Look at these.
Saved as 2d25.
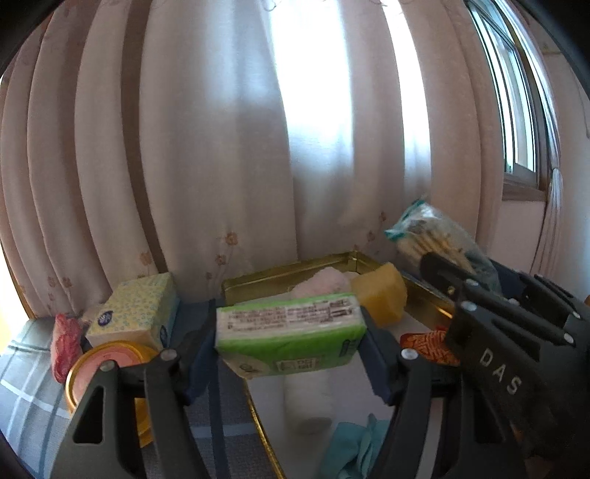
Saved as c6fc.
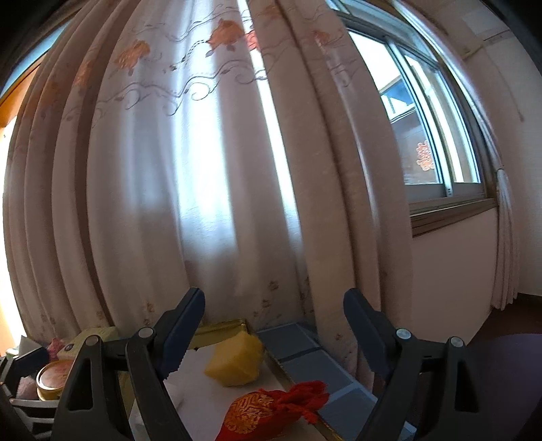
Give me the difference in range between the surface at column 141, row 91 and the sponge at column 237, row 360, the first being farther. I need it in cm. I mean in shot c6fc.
My estimate is 6.8 cm.
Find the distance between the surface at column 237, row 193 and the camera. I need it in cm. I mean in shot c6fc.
Its depth is about 33.8 cm.
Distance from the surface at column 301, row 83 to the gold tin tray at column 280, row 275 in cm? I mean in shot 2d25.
I get 26.5 cm.
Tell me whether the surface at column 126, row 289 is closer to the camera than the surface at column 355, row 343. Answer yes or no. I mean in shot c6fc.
no
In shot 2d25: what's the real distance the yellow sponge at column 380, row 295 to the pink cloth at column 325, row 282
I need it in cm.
Somewhere around 5.5 cm.
